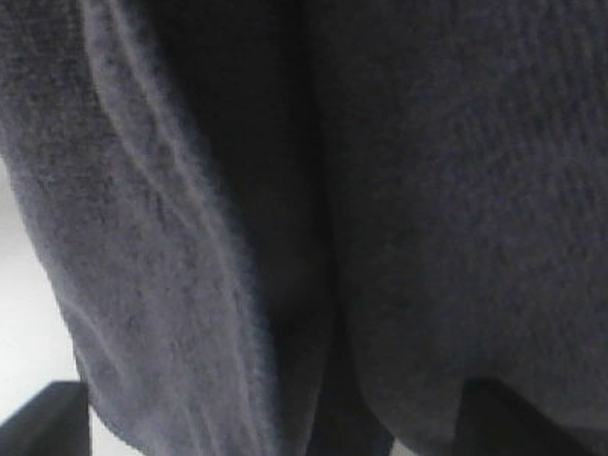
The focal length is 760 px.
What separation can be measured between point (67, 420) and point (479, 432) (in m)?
0.058

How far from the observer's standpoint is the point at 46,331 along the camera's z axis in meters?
0.243

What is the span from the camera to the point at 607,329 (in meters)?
0.102

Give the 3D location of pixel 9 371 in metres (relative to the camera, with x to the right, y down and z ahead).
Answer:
(-0.093, 0.045, 0.236)

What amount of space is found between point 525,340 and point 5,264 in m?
0.201

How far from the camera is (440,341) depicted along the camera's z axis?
0.115 metres

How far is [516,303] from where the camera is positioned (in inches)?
4.13

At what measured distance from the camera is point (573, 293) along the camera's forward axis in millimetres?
100

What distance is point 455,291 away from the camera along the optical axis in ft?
0.355

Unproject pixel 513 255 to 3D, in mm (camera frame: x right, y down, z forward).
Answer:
(27, 4, 100)

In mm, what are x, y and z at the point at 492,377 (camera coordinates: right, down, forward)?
(28, 23, 115)

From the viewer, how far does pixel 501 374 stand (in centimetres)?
11.4

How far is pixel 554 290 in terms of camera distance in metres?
0.101

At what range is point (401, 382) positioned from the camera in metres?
0.122
